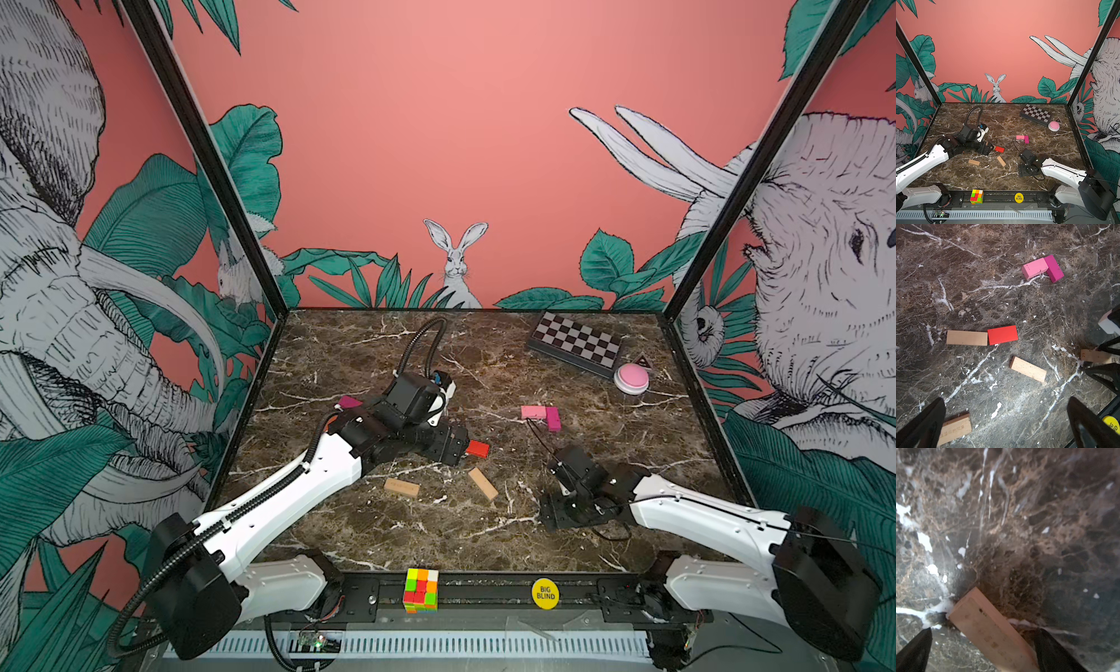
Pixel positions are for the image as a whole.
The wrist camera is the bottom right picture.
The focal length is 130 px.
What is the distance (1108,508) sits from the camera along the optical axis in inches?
3.39

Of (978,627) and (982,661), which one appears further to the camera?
(982,661)

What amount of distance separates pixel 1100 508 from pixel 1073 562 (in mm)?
32

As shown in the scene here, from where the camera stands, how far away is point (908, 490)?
74 mm

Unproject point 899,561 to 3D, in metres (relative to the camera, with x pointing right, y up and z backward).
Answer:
(-0.085, -0.001, -0.083)

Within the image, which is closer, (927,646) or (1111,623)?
(927,646)

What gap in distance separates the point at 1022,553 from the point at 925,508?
0.237ft

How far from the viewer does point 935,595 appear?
9.1cm

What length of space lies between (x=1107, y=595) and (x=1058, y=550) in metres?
0.044

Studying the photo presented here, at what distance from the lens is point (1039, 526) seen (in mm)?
85

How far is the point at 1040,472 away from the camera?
0.079m

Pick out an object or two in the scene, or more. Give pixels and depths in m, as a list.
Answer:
- numbered tan block (990, 628): 0.084 m

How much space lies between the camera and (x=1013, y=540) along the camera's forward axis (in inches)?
3.39

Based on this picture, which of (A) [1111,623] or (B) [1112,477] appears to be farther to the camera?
(A) [1111,623]

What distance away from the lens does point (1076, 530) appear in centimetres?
8.7

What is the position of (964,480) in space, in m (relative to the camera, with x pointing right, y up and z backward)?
(-0.028, 0.047, -0.076)

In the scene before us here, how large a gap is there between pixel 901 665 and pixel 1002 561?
77 millimetres

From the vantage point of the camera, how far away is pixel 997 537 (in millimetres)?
85
